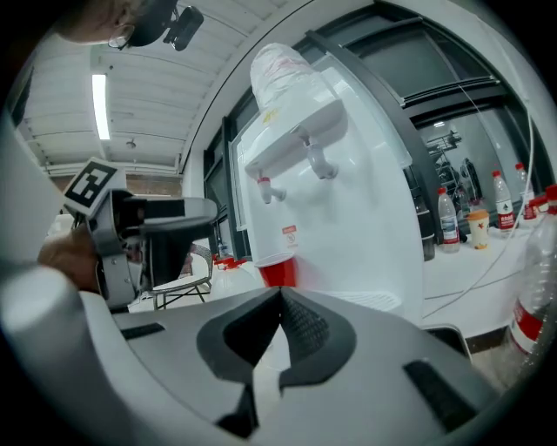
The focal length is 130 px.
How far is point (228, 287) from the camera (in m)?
0.592
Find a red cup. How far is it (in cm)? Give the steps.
Position in the image: (277, 268)
Opposite edges: (259, 270), (295, 269)
Span in the image = sqrt((295 - 259)**2 + (270 - 269)**2) = 36 px
Actual span ~ 6.6 cm
Depth = focal length * actual span / span in the image = 130 * 6.6 / 36 = 23.8 cm
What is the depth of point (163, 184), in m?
2.519
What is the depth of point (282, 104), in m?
0.213
